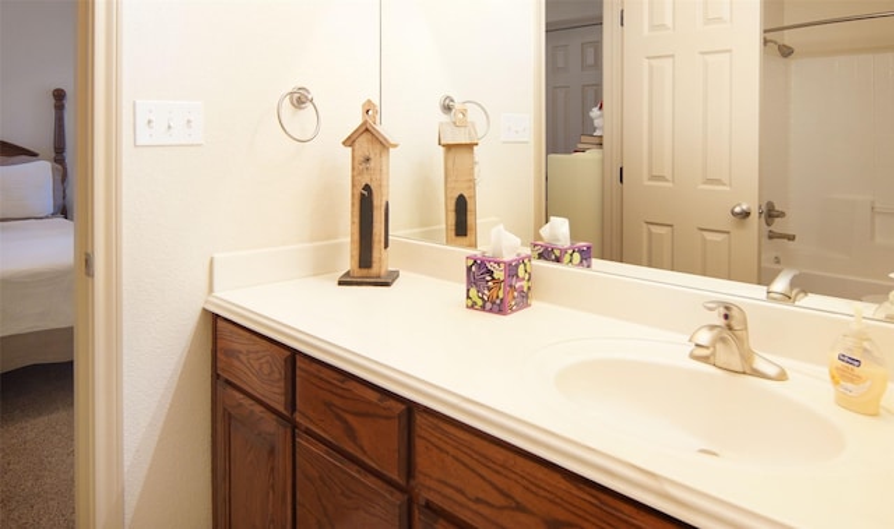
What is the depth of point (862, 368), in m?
0.79
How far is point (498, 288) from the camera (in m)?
1.28
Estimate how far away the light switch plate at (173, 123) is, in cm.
137.7
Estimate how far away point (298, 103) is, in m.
1.60
